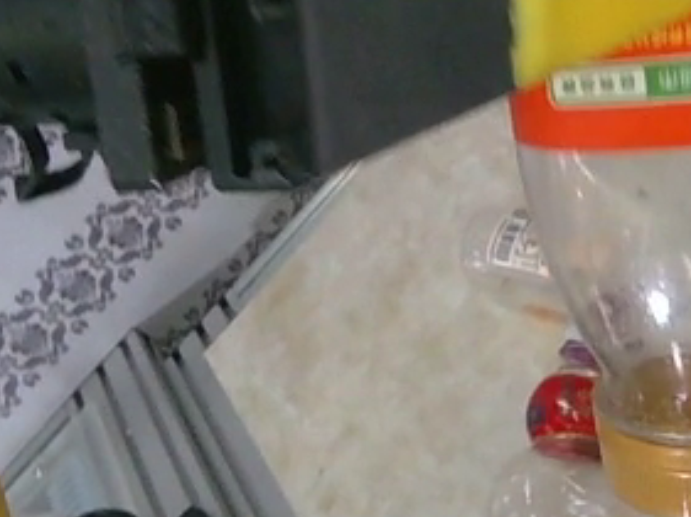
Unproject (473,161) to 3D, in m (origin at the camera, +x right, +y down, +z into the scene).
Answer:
(0.096, -0.073, 0.716)

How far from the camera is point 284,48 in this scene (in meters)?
0.152

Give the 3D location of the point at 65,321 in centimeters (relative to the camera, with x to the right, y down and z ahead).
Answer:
(-23.3, 5.0, 85.7)

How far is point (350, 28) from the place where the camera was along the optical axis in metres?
0.139

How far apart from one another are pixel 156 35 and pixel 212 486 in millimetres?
610

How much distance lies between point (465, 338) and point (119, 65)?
50.6 centimetres

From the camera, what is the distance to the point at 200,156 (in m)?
0.165

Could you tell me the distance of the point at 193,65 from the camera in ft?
0.512

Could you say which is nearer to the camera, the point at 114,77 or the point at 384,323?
the point at 114,77

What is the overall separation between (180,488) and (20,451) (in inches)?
8.55

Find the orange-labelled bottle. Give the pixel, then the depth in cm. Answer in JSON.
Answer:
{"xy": [675, 240], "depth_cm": 16.1}

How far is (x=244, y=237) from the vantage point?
0.892 meters

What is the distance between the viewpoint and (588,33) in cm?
13.3

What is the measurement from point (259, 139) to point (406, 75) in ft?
0.104

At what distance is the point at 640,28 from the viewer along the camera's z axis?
0.136 meters

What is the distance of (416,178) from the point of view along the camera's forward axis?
2.455 feet

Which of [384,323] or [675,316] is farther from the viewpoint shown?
[384,323]
